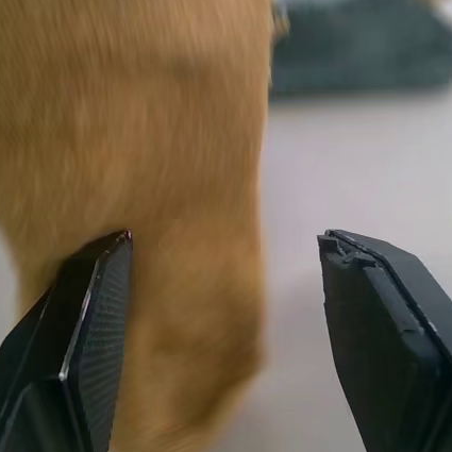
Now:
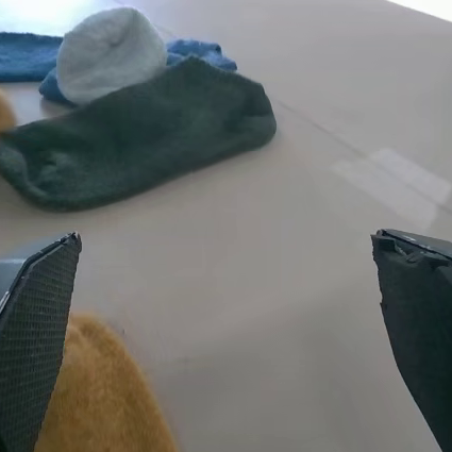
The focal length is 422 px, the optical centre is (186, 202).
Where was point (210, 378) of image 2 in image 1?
hidden
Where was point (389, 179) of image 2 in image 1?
out of view
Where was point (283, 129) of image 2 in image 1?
out of view
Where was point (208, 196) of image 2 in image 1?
[385, 141]
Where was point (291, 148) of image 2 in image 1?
out of view
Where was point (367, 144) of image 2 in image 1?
out of view
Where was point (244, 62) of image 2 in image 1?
out of view
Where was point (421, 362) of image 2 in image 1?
on the gripper
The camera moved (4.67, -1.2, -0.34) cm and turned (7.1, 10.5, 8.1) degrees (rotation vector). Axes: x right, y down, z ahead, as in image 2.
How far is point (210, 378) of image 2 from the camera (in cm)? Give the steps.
Same point in image 1: hidden, so can't triangulate
Depth by eye ≈ 15.4 cm
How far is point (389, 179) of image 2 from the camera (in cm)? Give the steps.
Same point in image 1: out of view, so can't triangulate
Depth by eye ≈ 27.1 cm
